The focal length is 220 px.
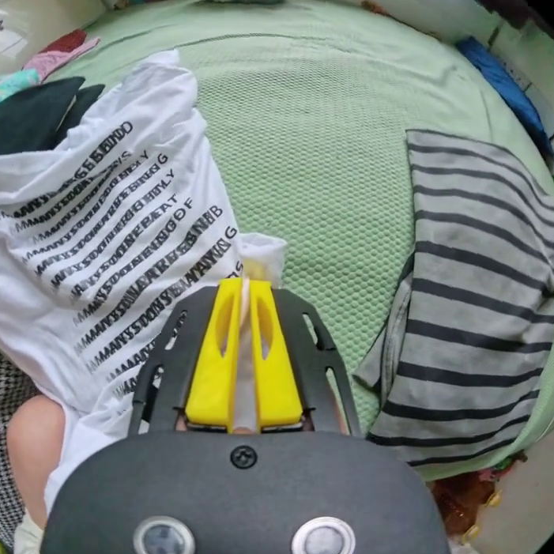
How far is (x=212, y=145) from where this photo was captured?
23.4 centimetres

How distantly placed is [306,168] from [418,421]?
0.277 m

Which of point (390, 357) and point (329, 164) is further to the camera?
point (329, 164)

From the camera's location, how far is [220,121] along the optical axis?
0.796 ft

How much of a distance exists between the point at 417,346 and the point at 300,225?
15.4 centimetres

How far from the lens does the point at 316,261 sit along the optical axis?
0.206m

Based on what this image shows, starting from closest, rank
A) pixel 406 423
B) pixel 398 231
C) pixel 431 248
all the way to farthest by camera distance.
pixel 406 423
pixel 431 248
pixel 398 231

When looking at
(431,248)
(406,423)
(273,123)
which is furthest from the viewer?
(273,123)

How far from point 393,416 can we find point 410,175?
0.847 feet

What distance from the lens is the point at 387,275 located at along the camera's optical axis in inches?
7.98

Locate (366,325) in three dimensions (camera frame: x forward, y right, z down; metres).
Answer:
(0.195, 0.084, 0.044)

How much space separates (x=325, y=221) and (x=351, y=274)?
5.7 centimetres

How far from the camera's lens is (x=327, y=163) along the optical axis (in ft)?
0.757

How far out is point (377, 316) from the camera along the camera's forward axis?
7.71 inches

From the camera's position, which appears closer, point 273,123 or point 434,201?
point 434,201

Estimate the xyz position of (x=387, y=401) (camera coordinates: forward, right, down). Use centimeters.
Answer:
(16.0, 9.9, 10.5)

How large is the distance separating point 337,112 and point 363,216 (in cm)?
17.3

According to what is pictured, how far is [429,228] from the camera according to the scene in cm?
18.7

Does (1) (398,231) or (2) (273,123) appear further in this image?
(2) (273,123)

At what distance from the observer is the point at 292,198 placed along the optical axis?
0.724 ft

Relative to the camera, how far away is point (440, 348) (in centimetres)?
15.8

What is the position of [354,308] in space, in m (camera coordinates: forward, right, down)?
(0.198, 0.073, 0.029)

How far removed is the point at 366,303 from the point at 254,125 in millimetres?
246
